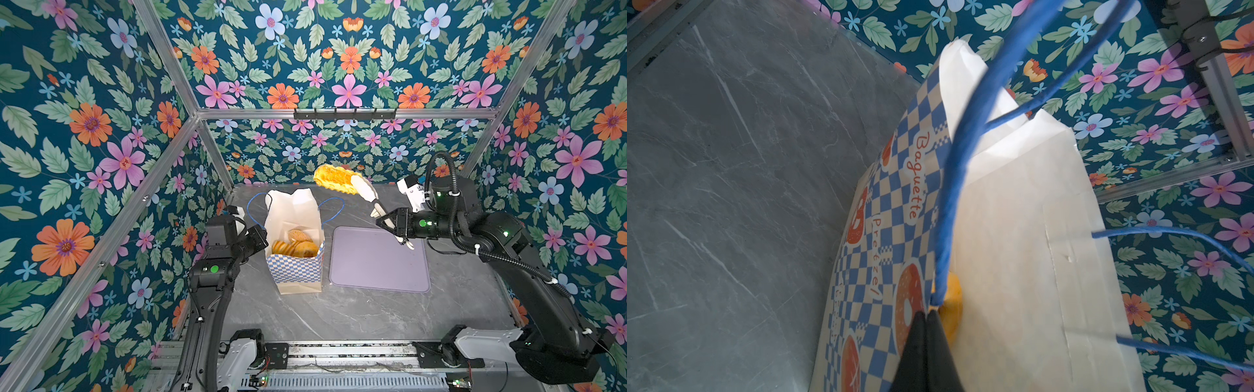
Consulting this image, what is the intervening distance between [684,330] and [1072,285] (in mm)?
382

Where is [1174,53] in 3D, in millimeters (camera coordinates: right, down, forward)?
(480, -265, 426)

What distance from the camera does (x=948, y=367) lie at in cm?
6.1

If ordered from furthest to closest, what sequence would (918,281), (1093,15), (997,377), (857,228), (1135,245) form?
(1135,245), (1093,15), (997,377), (857,228), (918,281)

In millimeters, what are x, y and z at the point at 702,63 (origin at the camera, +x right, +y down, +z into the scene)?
(-312, -172, 297)

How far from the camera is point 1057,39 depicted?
0.436 meters

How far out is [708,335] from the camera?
228 mm

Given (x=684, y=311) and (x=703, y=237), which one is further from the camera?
(x=703, y=237)

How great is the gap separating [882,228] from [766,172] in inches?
9.84

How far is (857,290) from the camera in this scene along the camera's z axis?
0.561ft

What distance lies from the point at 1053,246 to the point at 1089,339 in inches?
2.89

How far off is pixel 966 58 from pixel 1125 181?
3.048 feet

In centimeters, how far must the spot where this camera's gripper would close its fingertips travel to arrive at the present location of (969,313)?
20.4

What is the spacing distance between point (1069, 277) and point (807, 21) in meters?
0.559

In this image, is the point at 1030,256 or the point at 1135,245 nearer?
the point at 1030,256

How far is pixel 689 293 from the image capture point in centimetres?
22.9

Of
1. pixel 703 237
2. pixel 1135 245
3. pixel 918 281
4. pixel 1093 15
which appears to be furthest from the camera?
pixel 1135 245

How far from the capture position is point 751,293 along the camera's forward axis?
25.6cm

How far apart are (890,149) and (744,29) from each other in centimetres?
38.7

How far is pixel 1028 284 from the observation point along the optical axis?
0.225 m

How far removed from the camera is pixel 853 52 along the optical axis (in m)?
0.448

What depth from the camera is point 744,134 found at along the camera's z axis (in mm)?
299

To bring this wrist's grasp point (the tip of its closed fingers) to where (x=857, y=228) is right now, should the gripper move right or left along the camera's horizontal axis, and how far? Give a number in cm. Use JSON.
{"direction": "left", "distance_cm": 6.2}

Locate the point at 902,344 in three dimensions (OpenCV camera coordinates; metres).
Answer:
(-0.014, 0.069, 0.109)

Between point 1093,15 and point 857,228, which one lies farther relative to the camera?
point 1093,15

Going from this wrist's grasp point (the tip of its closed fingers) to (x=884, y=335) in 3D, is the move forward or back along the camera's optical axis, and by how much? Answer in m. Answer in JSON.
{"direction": "forward", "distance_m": 0.034}

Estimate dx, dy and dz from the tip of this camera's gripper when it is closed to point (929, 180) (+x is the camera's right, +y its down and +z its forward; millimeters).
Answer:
(0, -59, 19)
